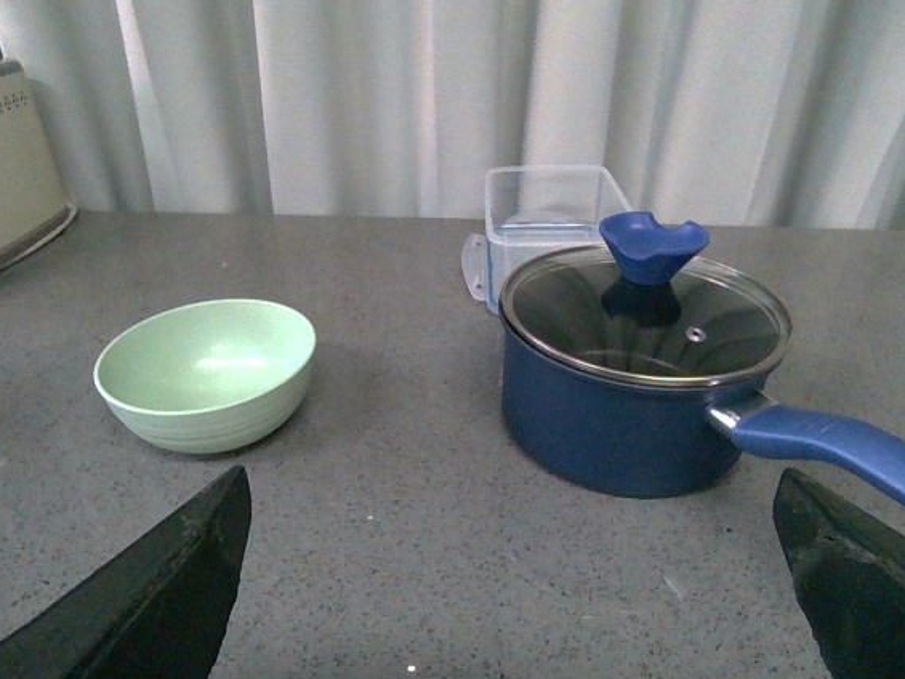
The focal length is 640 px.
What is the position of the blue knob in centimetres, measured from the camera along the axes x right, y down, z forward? (11.3, -4.9, 35.3)
